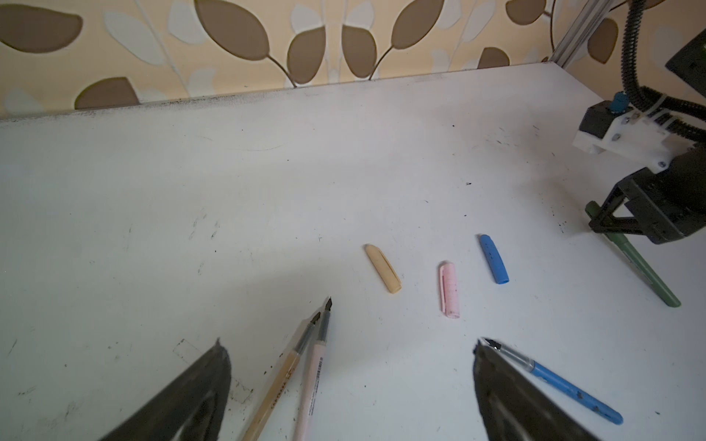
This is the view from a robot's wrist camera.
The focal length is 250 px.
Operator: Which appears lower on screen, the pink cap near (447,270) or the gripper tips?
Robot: The gripper tips are lower in the frame.
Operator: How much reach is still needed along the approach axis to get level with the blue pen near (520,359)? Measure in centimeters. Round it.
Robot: Looks like 10 cm.
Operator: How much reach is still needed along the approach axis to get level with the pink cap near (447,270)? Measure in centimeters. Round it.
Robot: Looks like 17 cm.
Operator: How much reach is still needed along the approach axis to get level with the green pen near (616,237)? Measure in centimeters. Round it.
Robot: Looks like 22 cm.
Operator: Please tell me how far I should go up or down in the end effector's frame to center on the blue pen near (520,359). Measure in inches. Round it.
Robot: For the arm to point straight at the blue pen near (520,359), its up/down shift in the gripper's own frame is 5 in down.
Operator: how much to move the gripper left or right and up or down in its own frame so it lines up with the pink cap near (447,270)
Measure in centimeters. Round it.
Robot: Aligning the claw with the pink cap near (447,270) in gripper coordinates takes 11 cm right and 9 cm down.
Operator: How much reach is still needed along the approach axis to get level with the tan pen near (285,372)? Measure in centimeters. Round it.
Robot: Looks like 8 cm.
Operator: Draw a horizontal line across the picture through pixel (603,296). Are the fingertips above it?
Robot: Nope.
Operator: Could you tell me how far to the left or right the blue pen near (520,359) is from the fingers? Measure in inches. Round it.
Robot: 7 in right.
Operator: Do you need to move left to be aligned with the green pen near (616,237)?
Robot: Nope
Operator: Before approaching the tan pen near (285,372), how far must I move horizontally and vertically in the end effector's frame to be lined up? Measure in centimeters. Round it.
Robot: The in-plane displacement from the gripper axis to the tan pen near (285,372) amounts to 6 cm left and 13 cm down.
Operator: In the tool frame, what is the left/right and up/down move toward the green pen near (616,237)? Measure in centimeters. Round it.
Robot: It's 35 cm right and 8 cm down in the gripper's frame.
